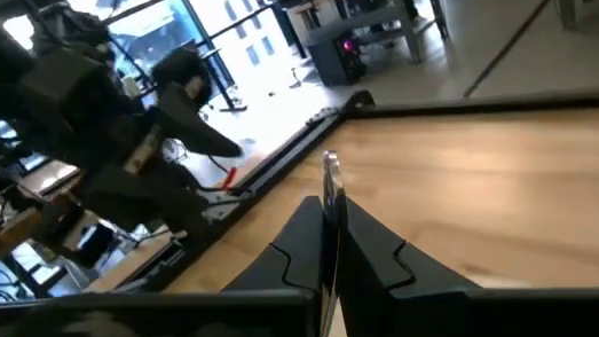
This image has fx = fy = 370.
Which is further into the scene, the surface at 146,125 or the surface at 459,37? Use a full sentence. Of the surface at 146,125 and the surface at 459,37, the camera is farther from the surface at 459,37.
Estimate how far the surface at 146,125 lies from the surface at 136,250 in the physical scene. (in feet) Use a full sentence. The actual distance between the surface at 136,250 and the surface at 146,125 is close to 1.4 feet.
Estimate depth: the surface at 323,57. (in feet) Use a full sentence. The surface at 323,57 appears at a camera distance of 11.7 feet.
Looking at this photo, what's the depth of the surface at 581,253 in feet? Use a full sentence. The picture puts the surface at 581,253 at a depth of 1.0 feet.
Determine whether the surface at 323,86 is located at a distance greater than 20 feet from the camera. no
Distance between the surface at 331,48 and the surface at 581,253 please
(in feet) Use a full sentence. The Euclidean distance from the surface at 331,48 to the surface at 581,253 measures 10.9 feet.
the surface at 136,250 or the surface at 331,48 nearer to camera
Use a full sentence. Between the surface at 136,250 and the surface at 331,48, the one more in the foreground is the surface at 136,250.
